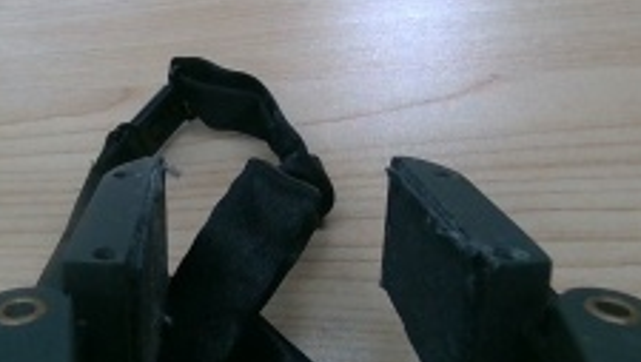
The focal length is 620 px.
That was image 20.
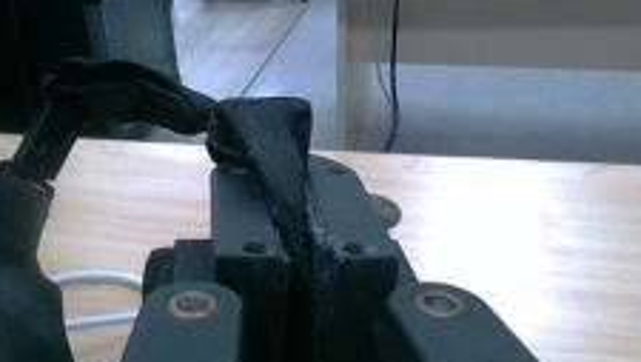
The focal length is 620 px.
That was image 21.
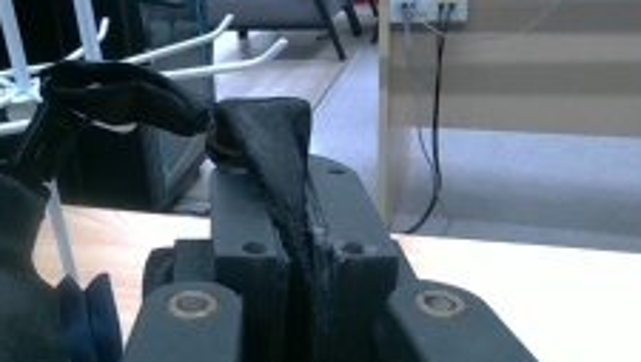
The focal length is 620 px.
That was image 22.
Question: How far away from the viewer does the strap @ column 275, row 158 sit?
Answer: about 96 mm

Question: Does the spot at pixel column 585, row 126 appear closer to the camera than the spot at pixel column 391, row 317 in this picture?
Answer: nope

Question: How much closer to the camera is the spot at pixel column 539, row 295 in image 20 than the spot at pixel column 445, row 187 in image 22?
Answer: 1901 mm

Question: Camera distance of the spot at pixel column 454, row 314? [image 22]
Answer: about 72 mm

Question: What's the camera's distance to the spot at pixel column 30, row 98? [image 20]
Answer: about 170 mm

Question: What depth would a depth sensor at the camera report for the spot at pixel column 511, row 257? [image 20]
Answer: about 73 mm

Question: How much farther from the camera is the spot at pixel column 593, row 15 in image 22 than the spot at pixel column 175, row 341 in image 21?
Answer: 1294 mm

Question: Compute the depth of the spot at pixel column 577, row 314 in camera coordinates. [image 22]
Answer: about 424 mm

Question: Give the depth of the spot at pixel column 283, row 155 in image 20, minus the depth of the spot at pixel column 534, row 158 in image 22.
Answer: -1994 mm

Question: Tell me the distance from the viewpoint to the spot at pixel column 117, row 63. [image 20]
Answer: about 178 mm

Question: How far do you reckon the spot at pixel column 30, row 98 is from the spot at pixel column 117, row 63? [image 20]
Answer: about 28 mm

